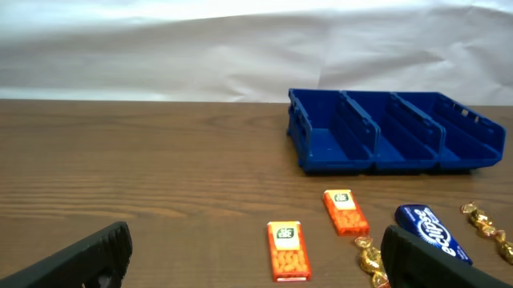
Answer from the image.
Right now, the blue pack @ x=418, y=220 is 278 mm from the gripper tips.
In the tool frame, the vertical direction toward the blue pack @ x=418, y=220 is down.
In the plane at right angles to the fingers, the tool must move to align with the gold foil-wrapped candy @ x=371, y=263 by 116 mm to the right and 153 mm down.
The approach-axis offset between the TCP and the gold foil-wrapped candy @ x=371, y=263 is 119 mm.
